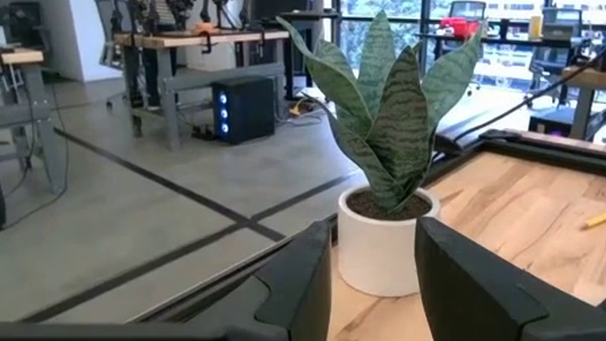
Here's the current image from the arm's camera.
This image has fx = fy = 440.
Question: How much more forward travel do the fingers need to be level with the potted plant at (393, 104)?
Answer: 22.1 cm.

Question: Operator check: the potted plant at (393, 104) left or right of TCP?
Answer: Right.

